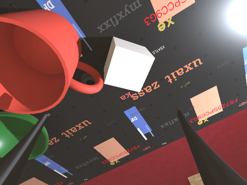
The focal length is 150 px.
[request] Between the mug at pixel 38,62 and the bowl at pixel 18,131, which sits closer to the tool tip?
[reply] mug
